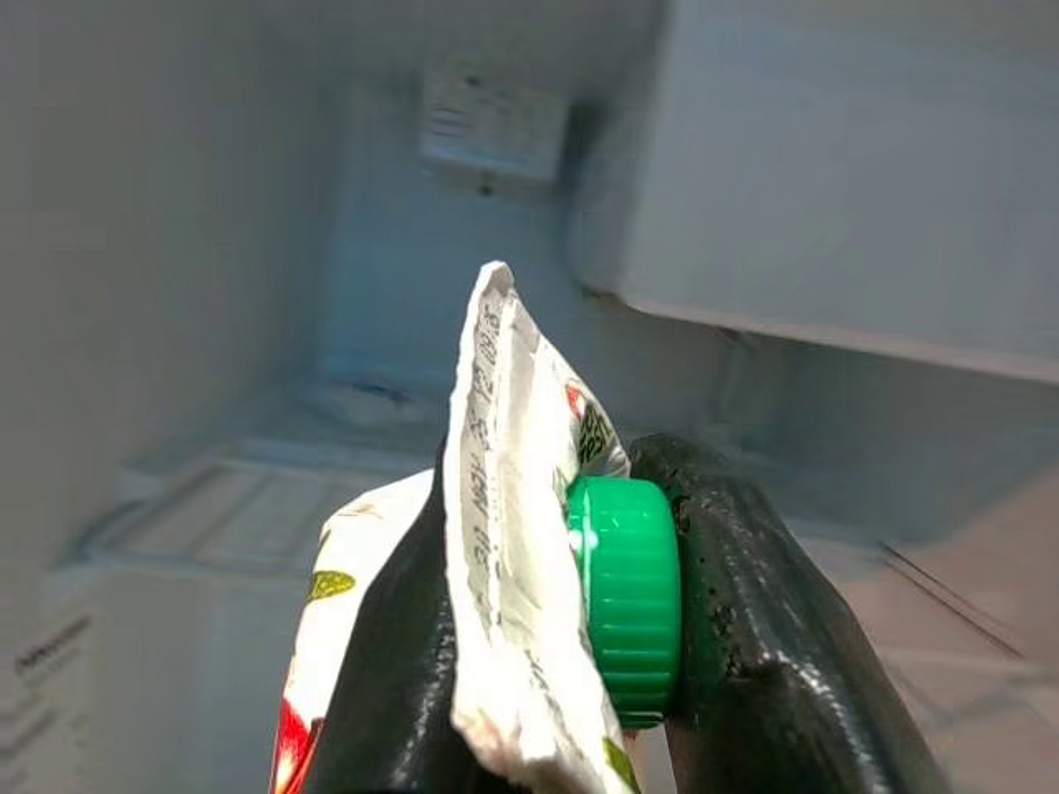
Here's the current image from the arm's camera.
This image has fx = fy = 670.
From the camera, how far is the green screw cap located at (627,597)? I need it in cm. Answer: about 6.8 cm
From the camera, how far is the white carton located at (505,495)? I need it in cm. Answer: about 6.9 cm
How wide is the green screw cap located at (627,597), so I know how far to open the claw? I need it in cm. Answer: about 1.0 cm
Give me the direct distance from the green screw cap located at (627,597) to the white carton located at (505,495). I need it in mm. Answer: about 16 mm
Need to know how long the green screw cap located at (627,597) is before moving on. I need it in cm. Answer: about 2.7 cm
